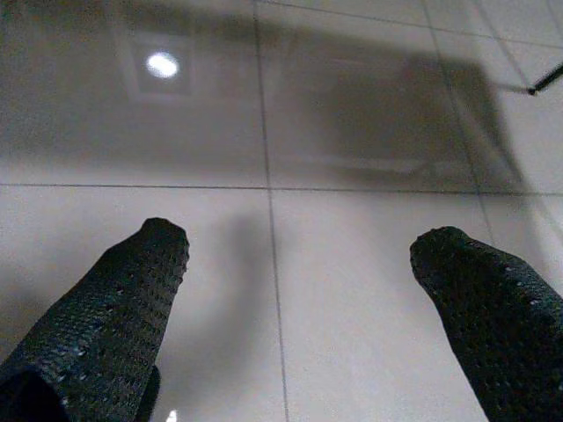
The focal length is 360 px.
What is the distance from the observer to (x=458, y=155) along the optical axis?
2.972 ft

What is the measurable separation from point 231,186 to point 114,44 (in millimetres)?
454

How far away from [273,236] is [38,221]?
0.432 m

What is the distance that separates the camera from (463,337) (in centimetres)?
8.1

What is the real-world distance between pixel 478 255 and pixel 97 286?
7.8 centimetres

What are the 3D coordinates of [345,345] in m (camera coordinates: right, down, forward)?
(0.123, 0.267, 0.678)

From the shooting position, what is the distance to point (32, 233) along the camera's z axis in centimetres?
63.0

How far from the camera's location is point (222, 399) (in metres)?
0.605

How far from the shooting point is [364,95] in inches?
35.29

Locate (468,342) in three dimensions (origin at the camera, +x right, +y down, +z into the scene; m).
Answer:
(0.042, 0.030, 0.079)

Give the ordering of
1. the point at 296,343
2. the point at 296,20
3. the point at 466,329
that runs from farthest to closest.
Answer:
the point at 296,20
the point at 296,343
the point at 466,329

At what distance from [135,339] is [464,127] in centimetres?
103.2

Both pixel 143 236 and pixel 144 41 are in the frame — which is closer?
pixel 143 236

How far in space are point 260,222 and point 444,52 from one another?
0.747 m

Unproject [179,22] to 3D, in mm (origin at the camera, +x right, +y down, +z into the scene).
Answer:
(-247, -450, 867)

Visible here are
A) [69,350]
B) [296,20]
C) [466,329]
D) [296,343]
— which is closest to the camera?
[69,350]

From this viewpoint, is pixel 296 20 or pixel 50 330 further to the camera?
pixel 296 20

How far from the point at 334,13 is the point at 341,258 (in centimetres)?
66.9

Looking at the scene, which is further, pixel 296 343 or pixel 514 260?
pixel 296 343

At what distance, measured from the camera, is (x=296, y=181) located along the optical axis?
789mm

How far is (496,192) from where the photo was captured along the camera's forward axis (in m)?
0.897

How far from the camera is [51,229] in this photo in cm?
63.9

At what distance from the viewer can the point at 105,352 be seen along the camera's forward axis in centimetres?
6.1
